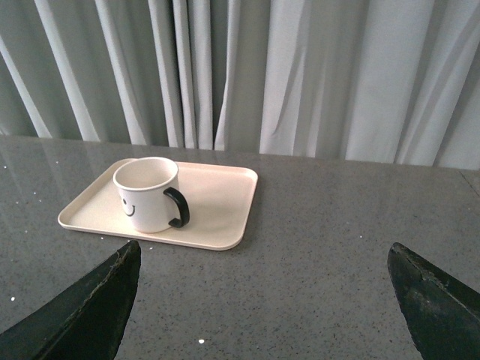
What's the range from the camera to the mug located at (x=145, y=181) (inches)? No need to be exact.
About 19 inches from the camera.
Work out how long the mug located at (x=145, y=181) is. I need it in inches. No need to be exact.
Looks like 5 inches.
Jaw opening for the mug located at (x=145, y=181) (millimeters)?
That'd be about 84 millimeters.
